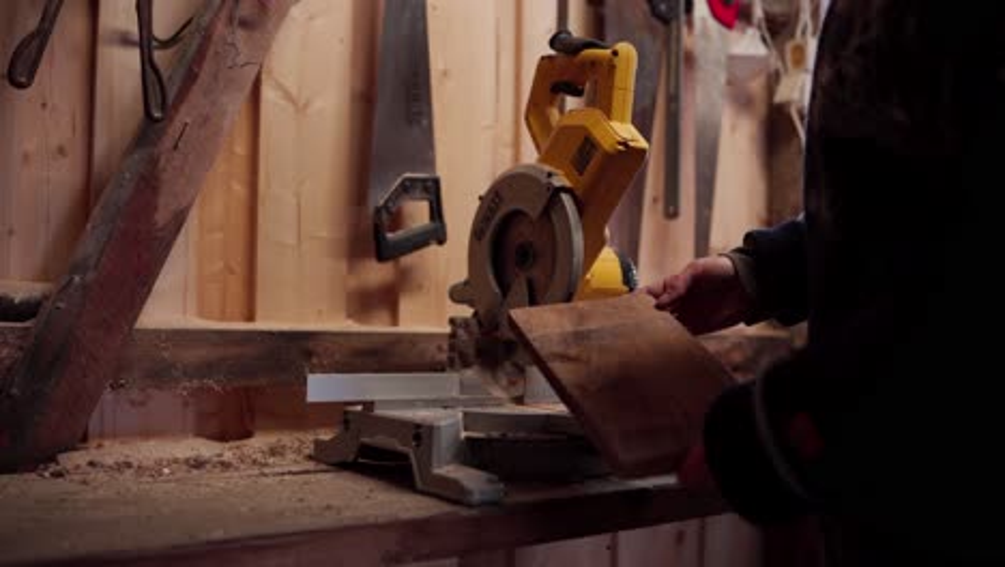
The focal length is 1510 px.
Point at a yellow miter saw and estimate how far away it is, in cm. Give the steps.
Pixel: (501, 278)
Edges: (428, 492), (625, 46)
Span in the image = √((625 − 428)² + (492 − 46)²) = 488 px
Actual span ≈ 68.1 cm
Distance from the camera = focal length × actual span ÷ span in the image = 1510 × 68.1 ÷ 488 = 210.7 cm
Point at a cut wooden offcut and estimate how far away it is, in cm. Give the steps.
Pixel: (625, 376)
Edges: (535, 306), (698, 437)
Span in the image = √((698 − 535)² + (437 − 306)²) = 209 px
Actual span ≈ 25.4 cm
Distance from the camera = focal length × actual span ÷ span in the image = 1510 × 25.4 ÷ 209 = 183.5 cm
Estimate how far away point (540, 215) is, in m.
2.094
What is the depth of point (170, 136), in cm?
210.5
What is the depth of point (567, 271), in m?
2.034
